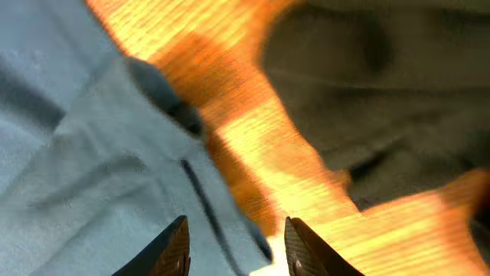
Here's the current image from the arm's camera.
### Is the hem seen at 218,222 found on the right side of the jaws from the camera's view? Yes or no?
no

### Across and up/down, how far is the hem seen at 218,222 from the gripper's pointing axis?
1.4cm to the left, then 3.1cm down

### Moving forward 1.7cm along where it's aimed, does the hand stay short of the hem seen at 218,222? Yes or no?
yes

